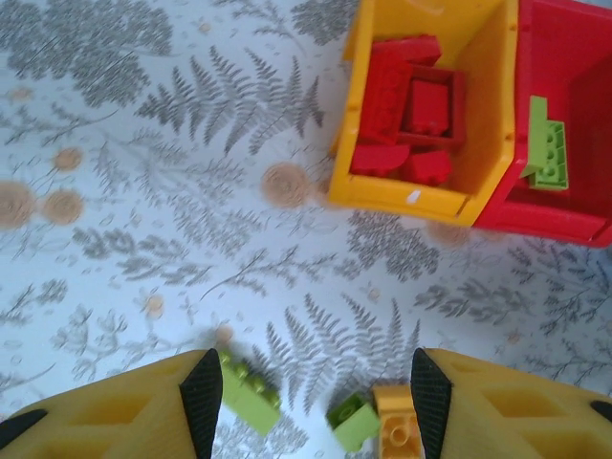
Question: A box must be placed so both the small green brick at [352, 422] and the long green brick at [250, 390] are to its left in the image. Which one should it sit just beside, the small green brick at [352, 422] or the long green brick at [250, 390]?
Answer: the small green brick

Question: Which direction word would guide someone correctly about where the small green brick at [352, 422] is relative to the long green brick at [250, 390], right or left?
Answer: right

